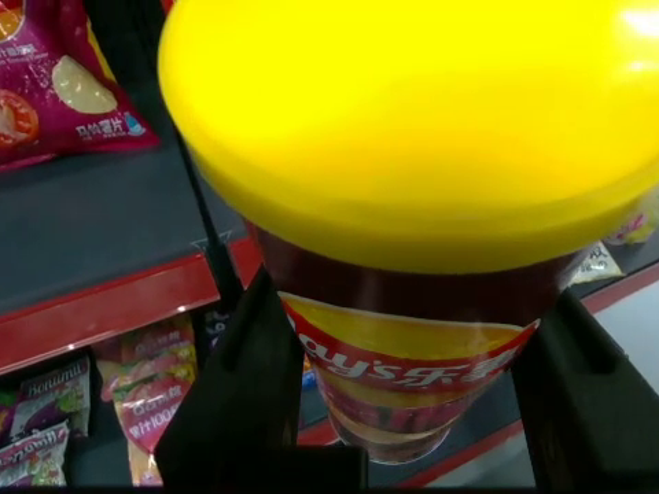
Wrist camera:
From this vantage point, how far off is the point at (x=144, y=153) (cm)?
43.0 centimeters
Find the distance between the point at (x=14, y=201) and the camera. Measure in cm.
39.6 centimeters
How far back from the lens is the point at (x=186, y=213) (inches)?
14.5 inches
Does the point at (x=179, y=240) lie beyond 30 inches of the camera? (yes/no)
no
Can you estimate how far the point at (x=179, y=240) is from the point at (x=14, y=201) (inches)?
6.4 inches
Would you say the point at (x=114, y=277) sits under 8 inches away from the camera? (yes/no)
no
